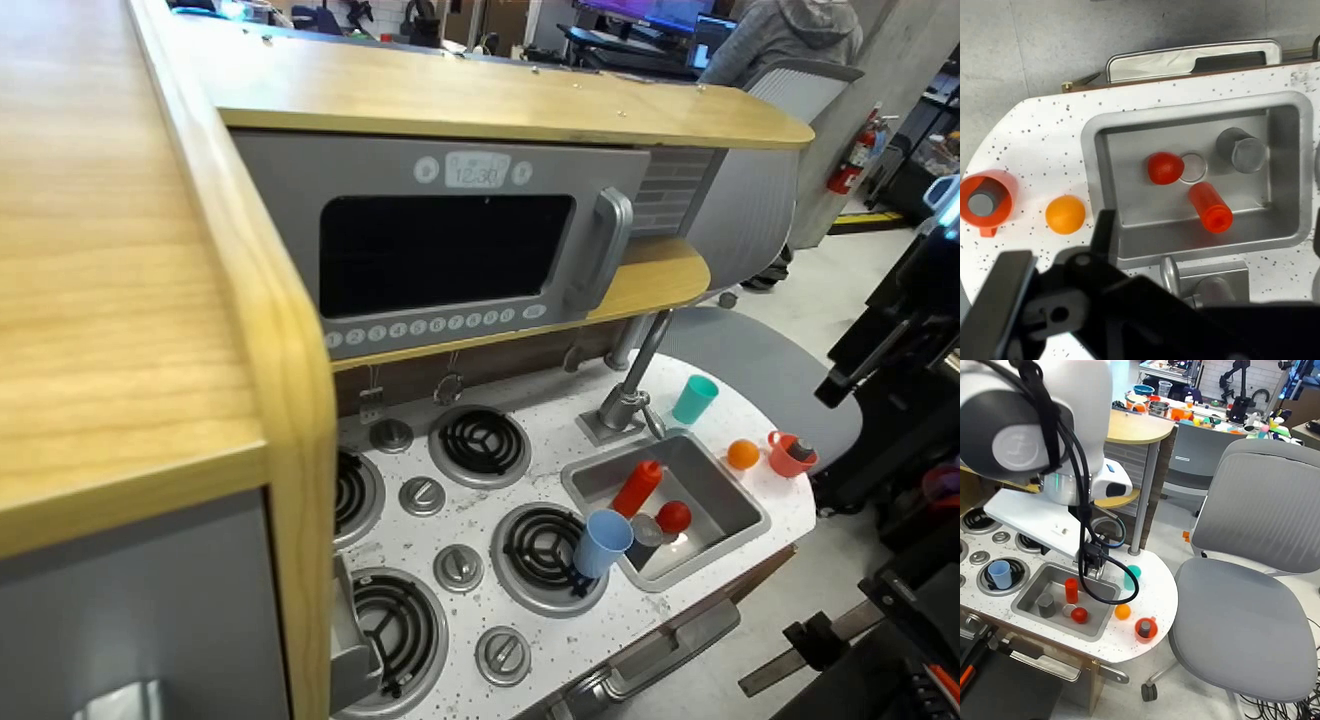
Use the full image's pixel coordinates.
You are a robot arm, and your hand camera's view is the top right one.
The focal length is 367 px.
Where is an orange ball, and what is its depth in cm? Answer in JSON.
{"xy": [1066, 215], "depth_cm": 37.8}
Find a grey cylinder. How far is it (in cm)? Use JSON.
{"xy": [1246, 153], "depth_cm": 41.1}
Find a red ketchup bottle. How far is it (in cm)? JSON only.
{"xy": [1206, 200], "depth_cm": 40.7}
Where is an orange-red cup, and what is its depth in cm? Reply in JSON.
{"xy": [1009, 182], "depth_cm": 37.4}
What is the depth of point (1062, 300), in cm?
9.9
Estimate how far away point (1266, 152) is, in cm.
45.7
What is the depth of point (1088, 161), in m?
0.397
